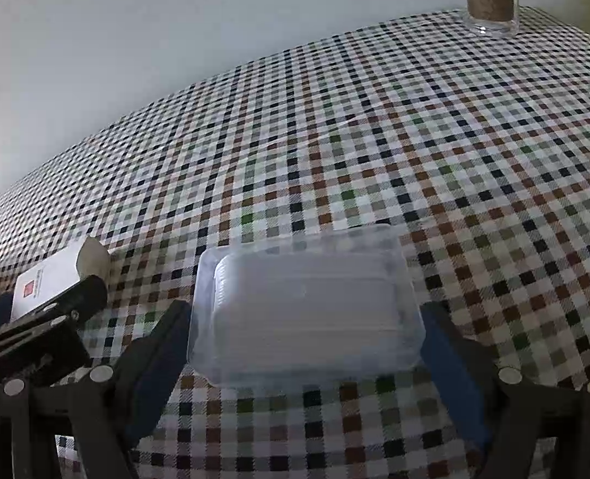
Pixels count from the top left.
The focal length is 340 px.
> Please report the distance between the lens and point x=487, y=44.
Approximately 23 cm.
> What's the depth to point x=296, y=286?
Approximately 12 cm.
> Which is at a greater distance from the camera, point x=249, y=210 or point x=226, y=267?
Point x=249, y=210.
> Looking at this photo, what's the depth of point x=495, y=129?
Approximately 17 cm.
